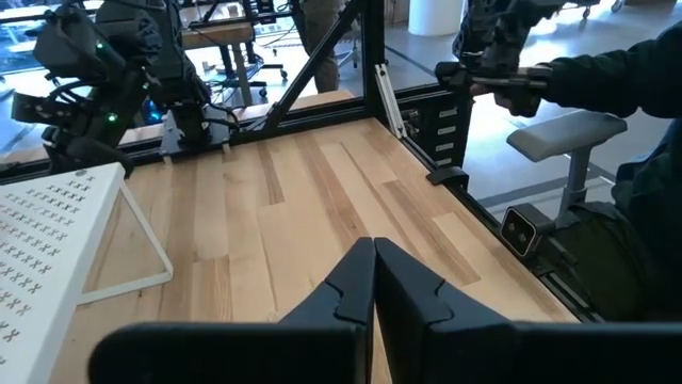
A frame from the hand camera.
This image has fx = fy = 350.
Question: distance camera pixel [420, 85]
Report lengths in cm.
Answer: Depth: 82.7 cm.

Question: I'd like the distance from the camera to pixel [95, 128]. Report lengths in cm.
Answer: Looks like 42.5 cm.

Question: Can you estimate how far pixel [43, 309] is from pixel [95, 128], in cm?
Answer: Straight line: 30.6 cm.

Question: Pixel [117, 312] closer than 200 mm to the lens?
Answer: nope

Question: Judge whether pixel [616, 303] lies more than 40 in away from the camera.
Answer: nope

